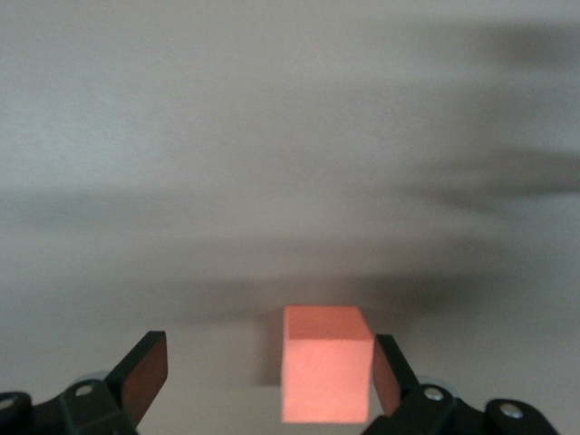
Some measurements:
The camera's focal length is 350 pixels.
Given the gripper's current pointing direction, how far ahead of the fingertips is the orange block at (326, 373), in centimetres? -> 6.9 cm forward.
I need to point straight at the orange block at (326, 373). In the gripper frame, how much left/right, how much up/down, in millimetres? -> It's 33 mm to the right and 47 mm down.
